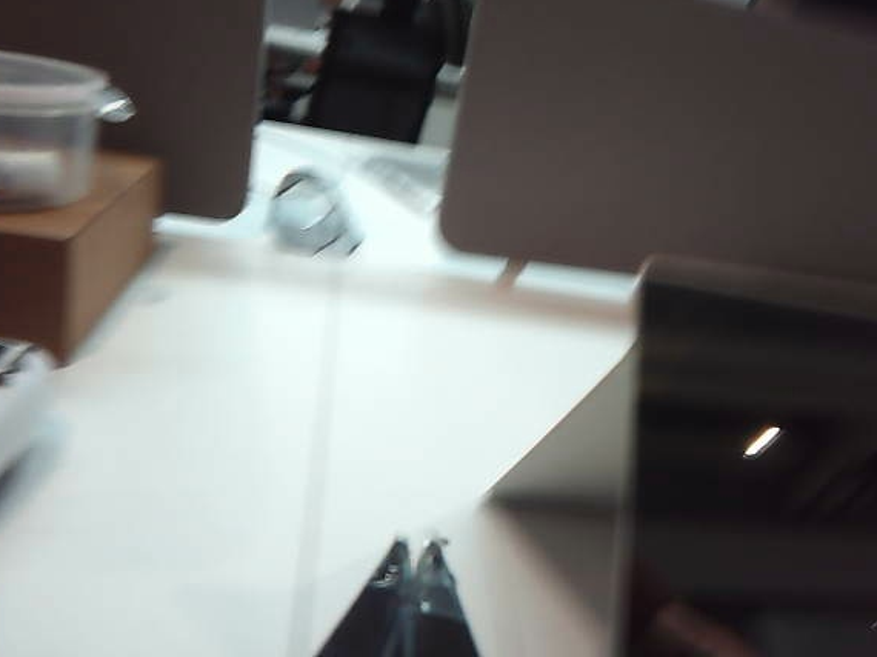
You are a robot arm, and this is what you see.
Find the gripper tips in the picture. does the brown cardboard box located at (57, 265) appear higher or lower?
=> Higher.
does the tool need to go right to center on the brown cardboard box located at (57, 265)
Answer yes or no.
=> No.
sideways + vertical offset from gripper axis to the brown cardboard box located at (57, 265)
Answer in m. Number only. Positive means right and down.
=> [-0.267, 0.125]
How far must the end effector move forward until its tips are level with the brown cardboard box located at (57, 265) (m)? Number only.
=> 0.333
